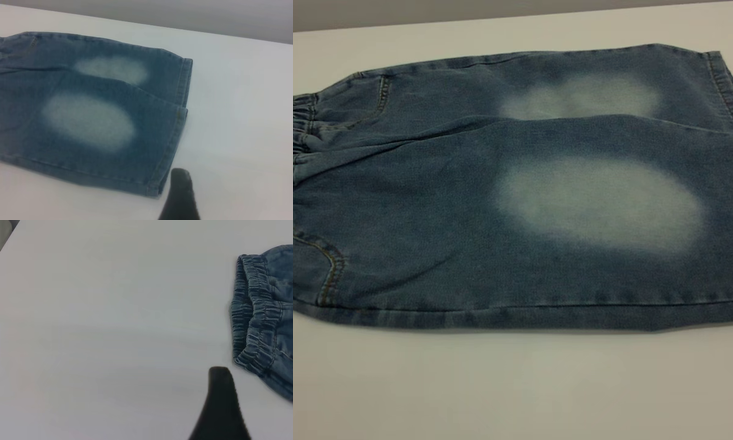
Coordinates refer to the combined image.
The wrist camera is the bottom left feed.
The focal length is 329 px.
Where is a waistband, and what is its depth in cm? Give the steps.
Pixel: (253, 320)
Endpoints: (231, 315), (281, 315)
Size in the image = 281 − 231 = 50 px
Real size ≈ 8.3 cm
Distance = focal length × real size ÷ size in the image = 329 × 8.3 ÷ 50 = 54.6 cm
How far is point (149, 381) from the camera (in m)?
0.474
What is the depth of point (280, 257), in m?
0.645
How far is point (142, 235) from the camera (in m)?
0.663
